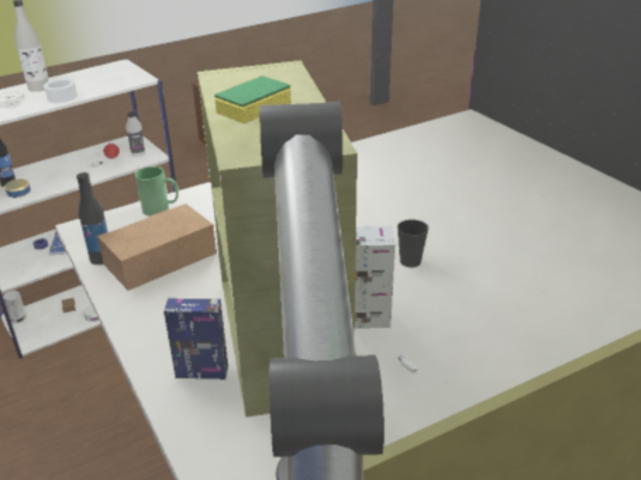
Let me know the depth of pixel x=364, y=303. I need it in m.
1.42 metres
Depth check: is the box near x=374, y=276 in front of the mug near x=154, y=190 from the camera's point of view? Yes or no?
yes
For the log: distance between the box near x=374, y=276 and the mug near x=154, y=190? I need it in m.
0.71 metres
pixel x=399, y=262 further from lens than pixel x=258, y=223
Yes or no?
yes
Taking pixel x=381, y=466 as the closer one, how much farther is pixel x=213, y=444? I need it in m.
0.28 metres
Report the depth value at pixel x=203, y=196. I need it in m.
1.93 metres
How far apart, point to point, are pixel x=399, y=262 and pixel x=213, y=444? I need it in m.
0.66 metres
